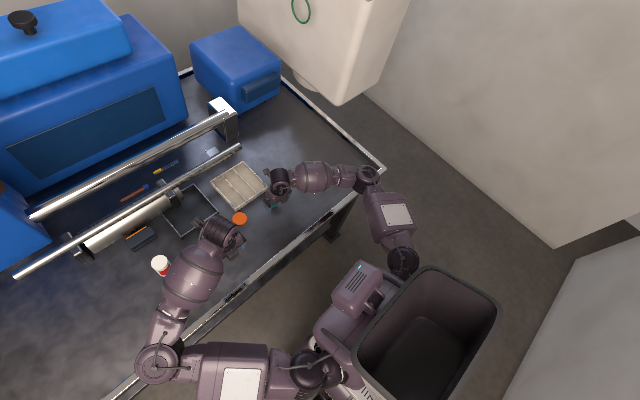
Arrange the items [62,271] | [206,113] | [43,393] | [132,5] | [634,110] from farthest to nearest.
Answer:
1. [132,5]
2. [634,110]
3. [206,113]
4. [62,271]
5. [43,393]

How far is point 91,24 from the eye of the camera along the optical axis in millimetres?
1056

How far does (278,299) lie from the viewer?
2.046 m

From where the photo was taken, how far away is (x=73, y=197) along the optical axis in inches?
43.80

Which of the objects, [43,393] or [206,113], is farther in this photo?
[206,113]

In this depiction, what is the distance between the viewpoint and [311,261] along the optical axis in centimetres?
220.8

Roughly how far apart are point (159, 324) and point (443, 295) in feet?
2.418

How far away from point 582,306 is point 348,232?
5.246 ft

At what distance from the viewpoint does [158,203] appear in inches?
49.18

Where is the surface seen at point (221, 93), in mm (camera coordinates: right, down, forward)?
(-479, -518, 1537)

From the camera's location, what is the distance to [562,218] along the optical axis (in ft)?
7.905

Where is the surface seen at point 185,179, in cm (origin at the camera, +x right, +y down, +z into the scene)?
(-54.6, -8.3, 128.3)

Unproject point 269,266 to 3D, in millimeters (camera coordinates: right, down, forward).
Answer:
(-200, 263, 1249)

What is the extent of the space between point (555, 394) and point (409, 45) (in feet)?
8.086

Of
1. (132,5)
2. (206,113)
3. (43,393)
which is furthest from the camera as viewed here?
(132,5)

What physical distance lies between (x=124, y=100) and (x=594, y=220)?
295.2 cm

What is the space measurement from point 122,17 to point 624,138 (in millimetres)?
2702

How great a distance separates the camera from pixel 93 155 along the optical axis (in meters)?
1.318

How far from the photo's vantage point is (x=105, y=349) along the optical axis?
3.447ft

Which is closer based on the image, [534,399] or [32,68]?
[32,68]

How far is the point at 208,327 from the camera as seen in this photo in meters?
1.673

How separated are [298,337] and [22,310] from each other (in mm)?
1334

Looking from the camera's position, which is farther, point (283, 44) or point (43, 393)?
point (283, 44)
